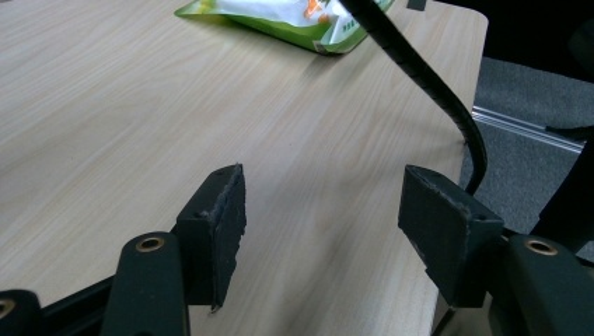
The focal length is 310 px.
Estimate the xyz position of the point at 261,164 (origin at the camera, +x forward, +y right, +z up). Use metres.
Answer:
(0.207, -0.024, 0.003)

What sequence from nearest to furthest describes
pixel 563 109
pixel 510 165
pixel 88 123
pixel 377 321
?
pixel 377 321 → pixel 88 123 → pixel 510 165 → pixel 563 109

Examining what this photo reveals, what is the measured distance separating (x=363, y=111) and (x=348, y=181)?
0.07 metres

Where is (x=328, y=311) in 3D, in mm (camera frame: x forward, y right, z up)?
(151, 16, -72)

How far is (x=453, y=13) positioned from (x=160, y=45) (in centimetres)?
32.9

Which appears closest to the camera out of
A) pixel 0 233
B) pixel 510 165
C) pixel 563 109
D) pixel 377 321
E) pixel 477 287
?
pixel 477 287

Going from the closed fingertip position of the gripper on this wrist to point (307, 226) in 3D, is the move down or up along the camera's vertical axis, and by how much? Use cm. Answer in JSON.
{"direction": "down", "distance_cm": 2.7}

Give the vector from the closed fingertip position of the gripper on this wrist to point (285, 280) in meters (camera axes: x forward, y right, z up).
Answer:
(0.047, -0.016, -0.052)

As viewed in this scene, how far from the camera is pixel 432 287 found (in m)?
0.16

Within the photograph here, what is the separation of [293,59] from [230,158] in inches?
5.09

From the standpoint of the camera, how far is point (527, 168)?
103.0cm

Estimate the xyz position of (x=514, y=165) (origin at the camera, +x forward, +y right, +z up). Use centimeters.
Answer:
(103.8, 74.9, 0.8)

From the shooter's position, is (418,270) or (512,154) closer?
(418,270)

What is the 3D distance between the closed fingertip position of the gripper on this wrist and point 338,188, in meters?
0.09

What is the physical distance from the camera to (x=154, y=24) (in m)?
0.32

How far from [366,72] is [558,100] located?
1446 millimetres

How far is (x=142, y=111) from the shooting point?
0.23 metres

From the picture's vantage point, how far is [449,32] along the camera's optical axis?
0.33 m

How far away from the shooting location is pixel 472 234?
0.229 ft

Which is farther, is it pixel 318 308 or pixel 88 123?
pixel 88 123

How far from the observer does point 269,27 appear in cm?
28.6

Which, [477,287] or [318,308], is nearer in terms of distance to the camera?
[477,287]

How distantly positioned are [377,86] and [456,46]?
11.6cm

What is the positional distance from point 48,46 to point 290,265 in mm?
309

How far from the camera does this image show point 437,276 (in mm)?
82

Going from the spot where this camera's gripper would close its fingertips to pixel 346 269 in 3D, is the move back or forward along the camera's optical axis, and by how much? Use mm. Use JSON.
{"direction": "forward", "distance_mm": 51}

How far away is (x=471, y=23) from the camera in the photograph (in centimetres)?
34.4
